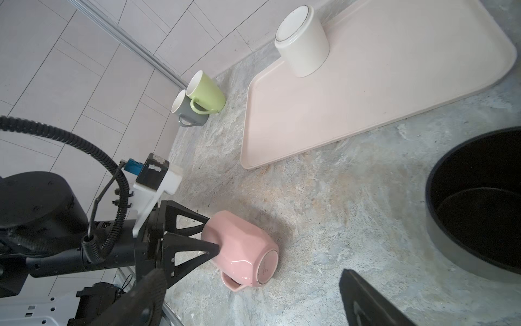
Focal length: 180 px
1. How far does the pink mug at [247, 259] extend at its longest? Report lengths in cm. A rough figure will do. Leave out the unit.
13
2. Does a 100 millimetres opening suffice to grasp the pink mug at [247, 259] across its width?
Yes
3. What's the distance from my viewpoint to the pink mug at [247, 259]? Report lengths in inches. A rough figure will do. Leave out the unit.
10
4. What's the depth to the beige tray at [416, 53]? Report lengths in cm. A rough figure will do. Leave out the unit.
26
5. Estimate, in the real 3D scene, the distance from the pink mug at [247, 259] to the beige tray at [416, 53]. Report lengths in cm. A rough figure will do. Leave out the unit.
36
